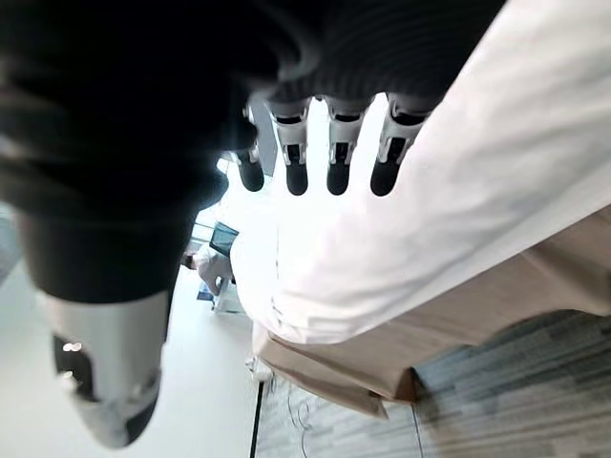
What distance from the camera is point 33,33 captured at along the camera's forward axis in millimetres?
41

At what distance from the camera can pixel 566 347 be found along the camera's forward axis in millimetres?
611

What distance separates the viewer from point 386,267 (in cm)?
35.8

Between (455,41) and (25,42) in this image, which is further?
(455,41)

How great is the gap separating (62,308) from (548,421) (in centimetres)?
84.5

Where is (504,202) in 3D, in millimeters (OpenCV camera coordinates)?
(177, -34, 251)

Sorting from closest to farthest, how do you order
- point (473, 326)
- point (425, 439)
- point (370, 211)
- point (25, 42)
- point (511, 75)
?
point (25, 42) < point (511, 75) < point (370, 211) < point (473, 326) < point (425, 439)

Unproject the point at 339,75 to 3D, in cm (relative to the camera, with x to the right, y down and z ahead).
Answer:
(1.2, -4.1, 7.4)

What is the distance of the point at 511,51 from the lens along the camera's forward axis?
0.670 feet

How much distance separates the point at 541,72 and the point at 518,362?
0.72m

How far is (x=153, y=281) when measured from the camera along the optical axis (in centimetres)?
6.5

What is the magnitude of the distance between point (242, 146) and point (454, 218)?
25.8cm

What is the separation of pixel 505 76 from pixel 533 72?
0.02m

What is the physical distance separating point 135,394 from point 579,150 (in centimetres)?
29.4

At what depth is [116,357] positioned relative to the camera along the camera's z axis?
0.07 meters

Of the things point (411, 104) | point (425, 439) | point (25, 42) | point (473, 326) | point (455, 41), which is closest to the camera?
point (25, 42)

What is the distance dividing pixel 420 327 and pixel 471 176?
0.38 metres

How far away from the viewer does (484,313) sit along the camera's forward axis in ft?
1.60

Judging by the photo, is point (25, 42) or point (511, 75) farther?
point (511, 75)

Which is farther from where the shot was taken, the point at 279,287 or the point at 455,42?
the point at 279,287

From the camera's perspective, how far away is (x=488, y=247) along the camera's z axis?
0.29 metres

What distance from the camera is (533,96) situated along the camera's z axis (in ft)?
0.67

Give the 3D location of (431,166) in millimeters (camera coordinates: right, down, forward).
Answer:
(123, -68, 265)
